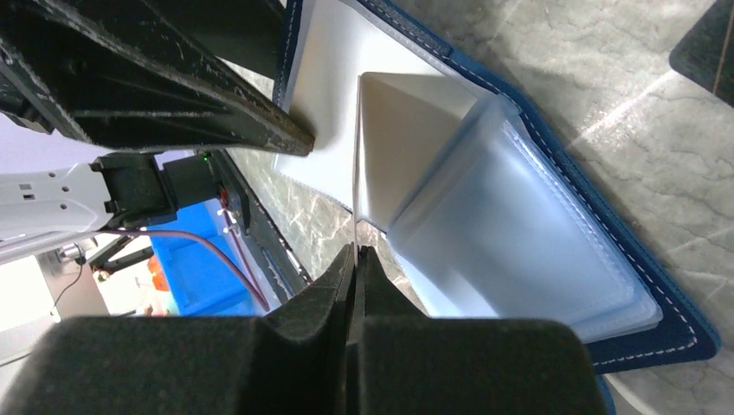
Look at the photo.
Input: Compared with the surface at column 410, row 81, is the surface at column 569, row 242 farther from the camera?
Output: No.
Input: Now find how far the surface at column 601, row 326 is from the surface at column 629, row 28. Use a full sentence.
Output: distance from the surface at column 629, row 28 to the surface at column 601, row 326 is roughly 76 mm
Input: Which one is deeper in the image, the surface at column 424, row 149 or the surface at column 475, row 364? Use a full sentence.
Output: Measured from the camera, the farther of the surface at column 475, row 364 and the surface at column 424, row 149 is the surface at column 424, row 149.
